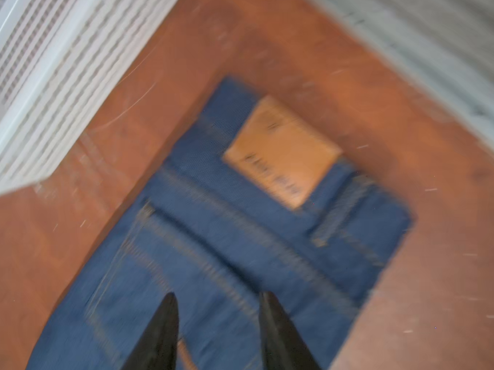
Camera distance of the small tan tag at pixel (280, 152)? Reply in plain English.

Roughly 212 millimetres.

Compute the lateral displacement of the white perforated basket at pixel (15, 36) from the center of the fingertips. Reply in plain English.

263 millimetres left to line up with the white perforated basket at pixel (15, 36).

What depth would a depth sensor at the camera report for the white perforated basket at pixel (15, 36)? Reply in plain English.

Estimated at 315 millimetres.

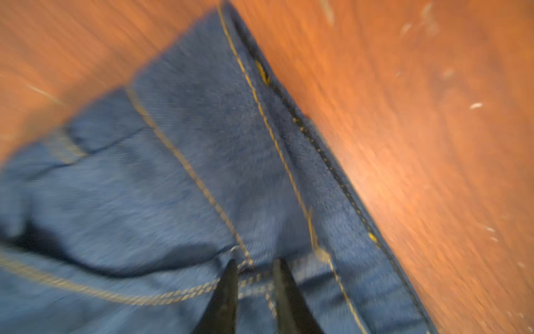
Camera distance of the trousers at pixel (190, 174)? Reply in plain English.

Roughly 89 millimetres.

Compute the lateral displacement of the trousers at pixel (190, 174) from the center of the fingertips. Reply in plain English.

32 millimetres left to line up with the trousers at pixel (190, 174).

